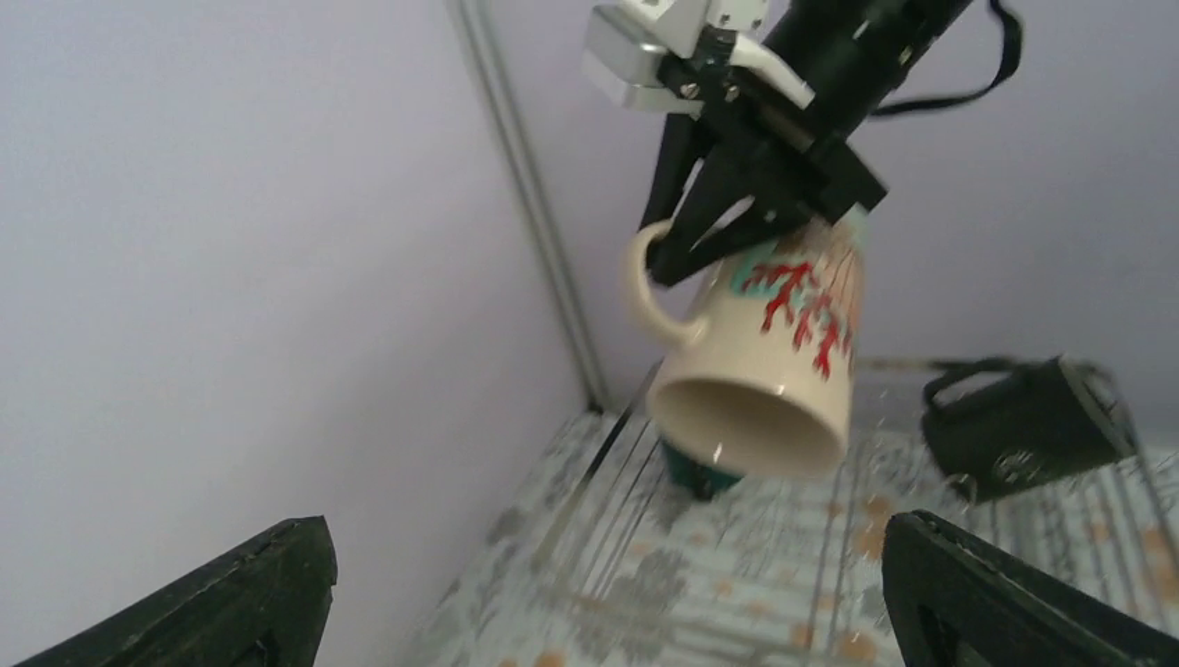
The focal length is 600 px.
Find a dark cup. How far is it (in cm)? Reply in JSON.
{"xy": [1037, 427], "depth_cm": 43.2}
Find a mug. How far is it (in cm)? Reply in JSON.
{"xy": [768, 350], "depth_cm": 25.2}
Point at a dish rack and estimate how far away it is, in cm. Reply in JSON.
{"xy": [730, 580], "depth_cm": 53.9}
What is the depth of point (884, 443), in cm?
62.7
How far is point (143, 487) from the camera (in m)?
0.383
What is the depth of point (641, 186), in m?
0.677
